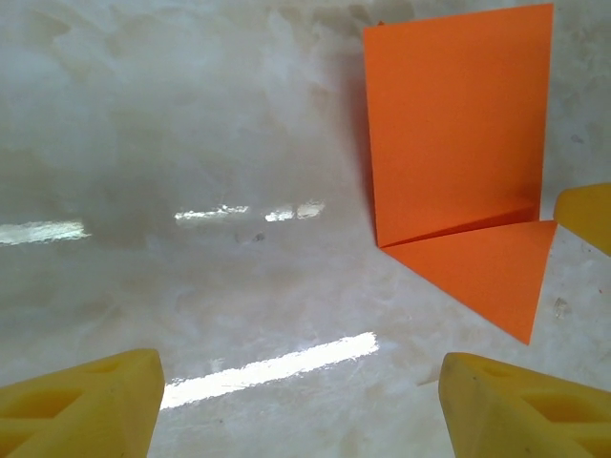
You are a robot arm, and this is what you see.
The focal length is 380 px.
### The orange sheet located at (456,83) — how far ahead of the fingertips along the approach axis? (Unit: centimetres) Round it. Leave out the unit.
10

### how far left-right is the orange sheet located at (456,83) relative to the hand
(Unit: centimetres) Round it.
right 7

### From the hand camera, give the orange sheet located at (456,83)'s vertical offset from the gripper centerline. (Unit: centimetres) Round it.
up 6

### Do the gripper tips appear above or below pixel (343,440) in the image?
above

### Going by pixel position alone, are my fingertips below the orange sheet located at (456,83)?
yes

